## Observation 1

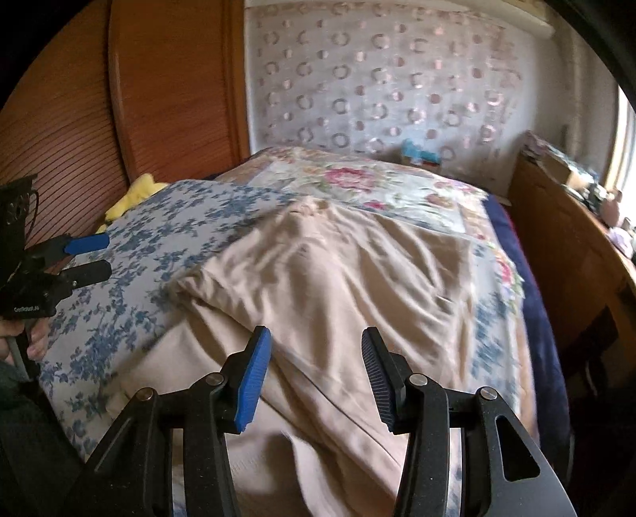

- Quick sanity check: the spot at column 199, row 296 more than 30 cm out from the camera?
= no
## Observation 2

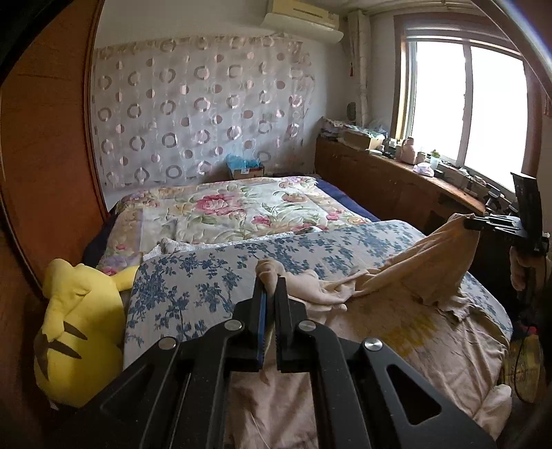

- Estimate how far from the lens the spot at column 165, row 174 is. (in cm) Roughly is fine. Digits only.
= 177
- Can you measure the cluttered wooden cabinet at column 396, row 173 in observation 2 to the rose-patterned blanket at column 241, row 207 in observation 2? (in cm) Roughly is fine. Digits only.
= 120
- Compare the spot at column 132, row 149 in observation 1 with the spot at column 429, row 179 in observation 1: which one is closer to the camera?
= spot at column 132, row 149 in observation 1
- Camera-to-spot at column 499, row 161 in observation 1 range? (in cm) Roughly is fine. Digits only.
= 152
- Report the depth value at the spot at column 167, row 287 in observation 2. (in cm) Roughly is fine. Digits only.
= 29
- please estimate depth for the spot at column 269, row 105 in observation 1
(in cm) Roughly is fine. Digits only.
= 185
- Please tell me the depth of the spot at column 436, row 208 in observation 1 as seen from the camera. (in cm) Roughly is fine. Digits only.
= 105
